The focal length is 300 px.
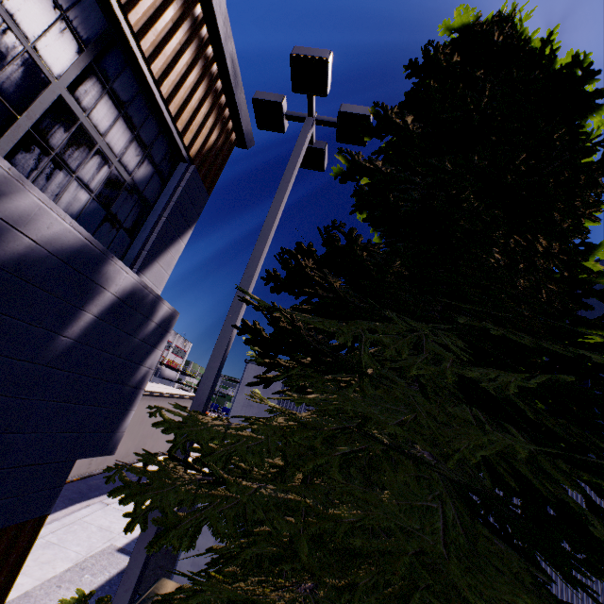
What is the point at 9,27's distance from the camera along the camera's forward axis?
1.65 meters

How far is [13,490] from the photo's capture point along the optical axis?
2.18m

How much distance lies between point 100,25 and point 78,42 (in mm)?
258

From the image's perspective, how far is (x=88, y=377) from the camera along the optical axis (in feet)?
7.68

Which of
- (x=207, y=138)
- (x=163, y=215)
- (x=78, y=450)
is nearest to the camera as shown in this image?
(x=78, y=450)

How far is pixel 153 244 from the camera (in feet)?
9.89

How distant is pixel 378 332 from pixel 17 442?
3197 mm

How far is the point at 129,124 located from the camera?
2.56 meters

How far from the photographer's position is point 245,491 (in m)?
1.89

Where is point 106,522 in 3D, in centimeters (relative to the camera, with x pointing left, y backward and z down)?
(577, -890, 649)

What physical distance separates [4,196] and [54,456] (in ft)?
5.97

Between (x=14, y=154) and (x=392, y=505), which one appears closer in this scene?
(x=14, y=154)

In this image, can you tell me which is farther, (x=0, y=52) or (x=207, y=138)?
(x=207, y=138)

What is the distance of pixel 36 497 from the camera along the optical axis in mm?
2379

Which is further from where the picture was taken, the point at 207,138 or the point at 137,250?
the point at 207,138

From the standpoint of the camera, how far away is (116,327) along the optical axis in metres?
2.51

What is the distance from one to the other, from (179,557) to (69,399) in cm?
520

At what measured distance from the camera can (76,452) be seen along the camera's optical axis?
241cm

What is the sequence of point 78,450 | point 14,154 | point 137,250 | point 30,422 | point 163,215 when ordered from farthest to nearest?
point 163,215
point 137,250
point 78,450
point 30,422
point 14,154

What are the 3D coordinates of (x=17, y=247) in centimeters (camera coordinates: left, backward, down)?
(155, -164, -29)

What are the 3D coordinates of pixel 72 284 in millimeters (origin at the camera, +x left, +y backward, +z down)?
(1535, -2018, -117)

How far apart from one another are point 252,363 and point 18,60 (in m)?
5.84

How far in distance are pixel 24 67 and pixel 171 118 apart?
1.24 m
